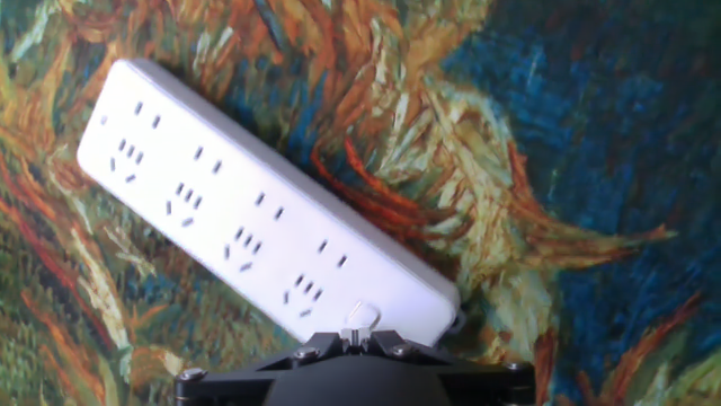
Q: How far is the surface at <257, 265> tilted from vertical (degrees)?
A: Around 90°.
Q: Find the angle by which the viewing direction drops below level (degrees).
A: Around 67°.
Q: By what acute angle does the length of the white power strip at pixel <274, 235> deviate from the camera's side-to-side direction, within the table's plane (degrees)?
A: Around 33°.
